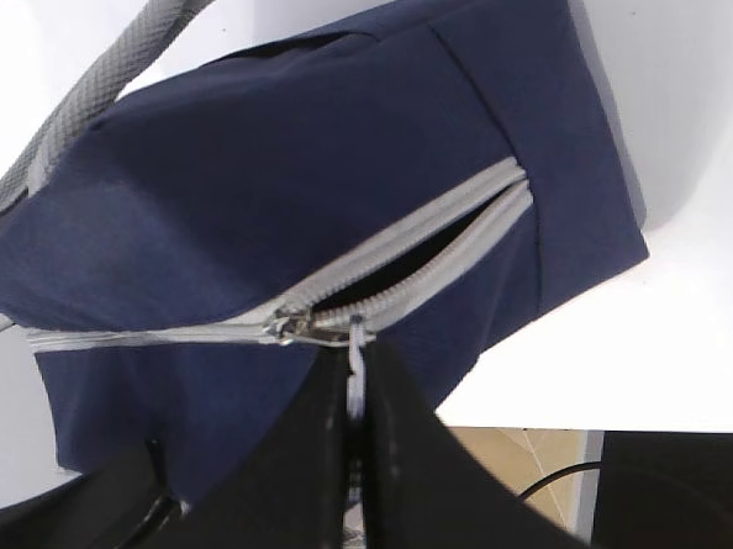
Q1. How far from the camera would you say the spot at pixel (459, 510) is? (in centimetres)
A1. 6.7 centimetres

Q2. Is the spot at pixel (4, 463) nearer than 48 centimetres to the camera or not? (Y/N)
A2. N

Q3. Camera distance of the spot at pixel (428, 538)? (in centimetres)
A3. 6.1 centimetres

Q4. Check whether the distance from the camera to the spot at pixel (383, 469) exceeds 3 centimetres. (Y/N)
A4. Y

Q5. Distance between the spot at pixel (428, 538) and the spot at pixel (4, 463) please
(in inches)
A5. 54.5 inches

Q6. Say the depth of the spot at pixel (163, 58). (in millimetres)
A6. 437 millimetres

